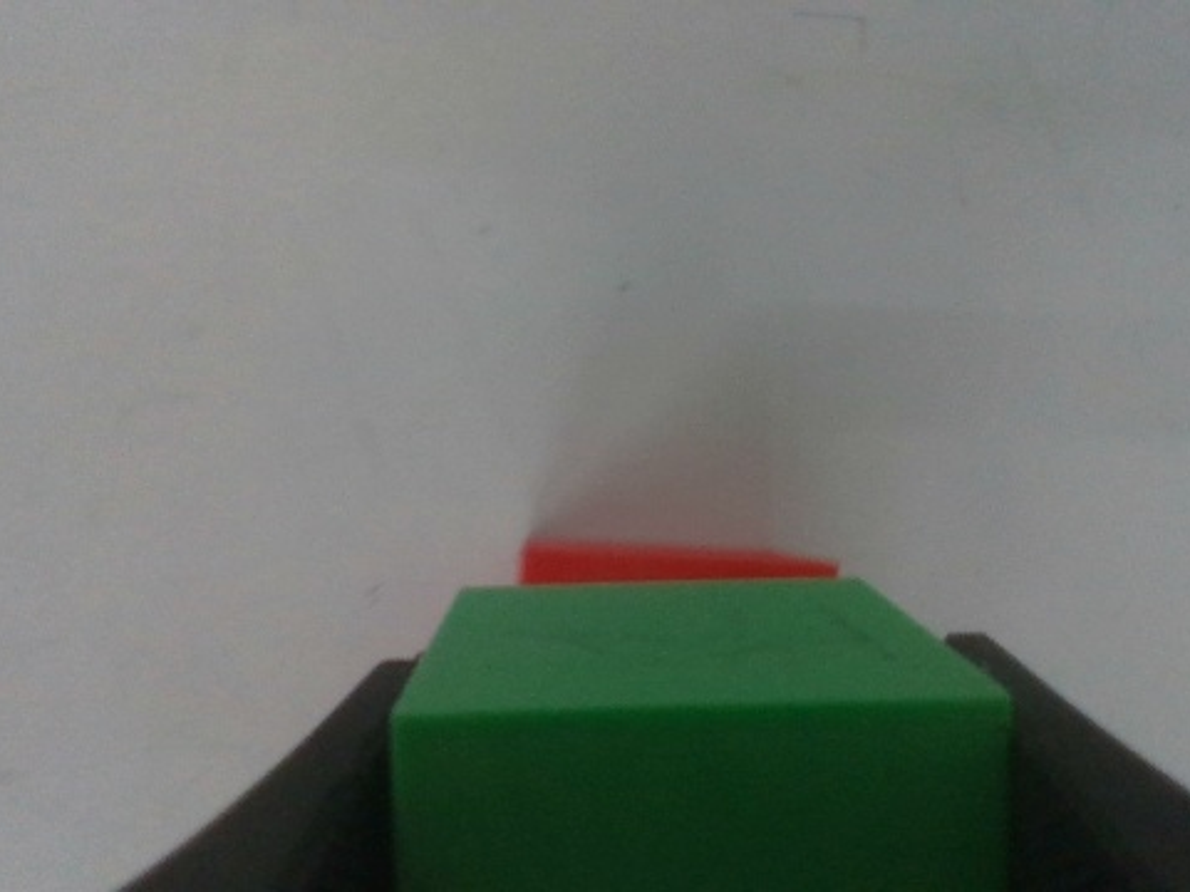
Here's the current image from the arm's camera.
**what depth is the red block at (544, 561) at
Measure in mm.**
The depth is 214 mm.

